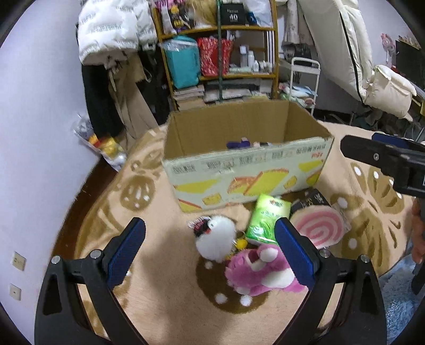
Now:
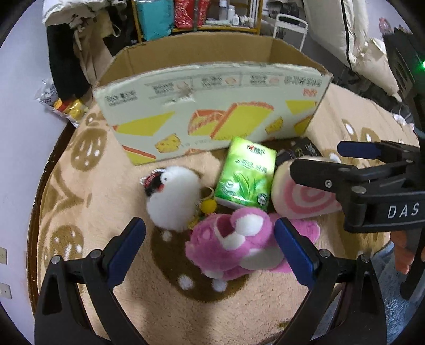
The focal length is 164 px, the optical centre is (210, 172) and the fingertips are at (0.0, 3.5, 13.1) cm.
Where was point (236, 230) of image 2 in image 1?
[260, 258]
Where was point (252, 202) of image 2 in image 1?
[272, 241]
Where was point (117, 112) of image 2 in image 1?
[179, 177]
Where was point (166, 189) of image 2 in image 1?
[212, 232]
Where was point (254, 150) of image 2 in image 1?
[274, 204]
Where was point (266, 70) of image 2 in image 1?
[283, 148]
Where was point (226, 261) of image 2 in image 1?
[253, 280]
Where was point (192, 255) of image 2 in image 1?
[229, 276]
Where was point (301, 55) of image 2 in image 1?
[311, 119]
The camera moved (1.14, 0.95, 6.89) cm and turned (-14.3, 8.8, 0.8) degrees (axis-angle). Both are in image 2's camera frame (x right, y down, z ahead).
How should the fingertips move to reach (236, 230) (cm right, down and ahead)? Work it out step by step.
In image 1: (260, 258)
Lens distortion: too large to triangulate
Depth by eye ≈ 10.8 cm
Right of the camera ≈ 1.8 cm
Down from the camera ≈ 4.0 cm
From the fingertips = (right, down, depth) - fingertips = (1.8, 4.0, 10.8) - (0.0, 3.5, 13.1) = (1.8, 0.5, -2.3) cm
Between the fingers? yes
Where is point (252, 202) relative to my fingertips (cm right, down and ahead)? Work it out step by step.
In image 1: (272, 241)
Lens distortion: too large to triangulate
Depth by eye ≈ 14.6 cm
Right of the camera ≈ 3.9 cm
Down from the camera ≈ 2.7 cm
From the fingertips = (right, down, depth) - fingertips = (3.9, 2.7, 14.6) - (0.0, 3.5, 13.1) = (3.9, -0.8, 1.5) cm
Between the fingers? no
